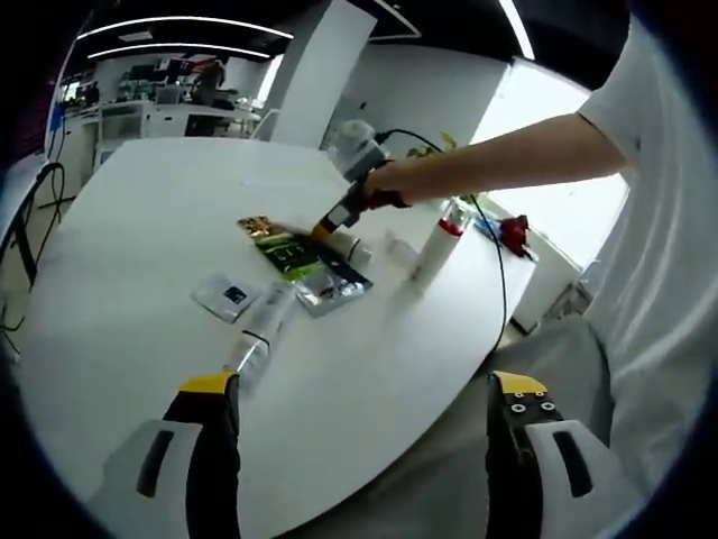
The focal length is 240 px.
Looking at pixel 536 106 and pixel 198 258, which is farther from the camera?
pixel 536 106

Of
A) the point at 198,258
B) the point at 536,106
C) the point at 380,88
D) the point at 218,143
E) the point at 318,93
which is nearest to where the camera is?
the point at 198,258

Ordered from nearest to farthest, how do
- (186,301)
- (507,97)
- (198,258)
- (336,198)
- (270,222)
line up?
(186,301) < (198,258) < (270,222) < (336,198) < (507,97)

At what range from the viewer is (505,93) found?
1762 millimetres

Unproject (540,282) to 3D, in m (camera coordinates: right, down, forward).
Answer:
(1.742, 0.130, 1.880)

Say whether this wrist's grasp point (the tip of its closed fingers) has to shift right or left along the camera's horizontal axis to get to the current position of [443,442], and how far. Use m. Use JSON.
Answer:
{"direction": "right", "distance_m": 0.090}

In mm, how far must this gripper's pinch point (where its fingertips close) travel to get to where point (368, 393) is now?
121

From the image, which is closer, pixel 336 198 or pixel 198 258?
pixel 198 258

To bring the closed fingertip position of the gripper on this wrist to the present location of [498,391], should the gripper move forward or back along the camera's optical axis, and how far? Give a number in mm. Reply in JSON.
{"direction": "back", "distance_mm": 39}

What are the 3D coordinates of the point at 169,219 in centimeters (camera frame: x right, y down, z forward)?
(-32.3, -8.3, 29.1)

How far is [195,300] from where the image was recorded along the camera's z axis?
0.216m

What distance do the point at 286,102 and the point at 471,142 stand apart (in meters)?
2.160

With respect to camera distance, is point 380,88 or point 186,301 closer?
point 186,301

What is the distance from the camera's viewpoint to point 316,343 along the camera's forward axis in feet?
0.807

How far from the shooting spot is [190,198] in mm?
360

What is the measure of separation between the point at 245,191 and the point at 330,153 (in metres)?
0.264

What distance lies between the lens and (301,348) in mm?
232

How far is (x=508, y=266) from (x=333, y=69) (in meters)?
2.916

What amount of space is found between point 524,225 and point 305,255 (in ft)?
4.208

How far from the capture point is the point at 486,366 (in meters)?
0.336

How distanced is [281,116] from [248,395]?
2952mm

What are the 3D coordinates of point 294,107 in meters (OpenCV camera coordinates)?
(-0.827, -1.923, 2.263)

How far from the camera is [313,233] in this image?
0.369 m

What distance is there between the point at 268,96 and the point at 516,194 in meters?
3.190

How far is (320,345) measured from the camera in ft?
0.806

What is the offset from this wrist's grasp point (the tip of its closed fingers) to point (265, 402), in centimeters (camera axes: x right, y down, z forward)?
(-8.3, 6.5, 4.6)

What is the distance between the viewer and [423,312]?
0.364 meters
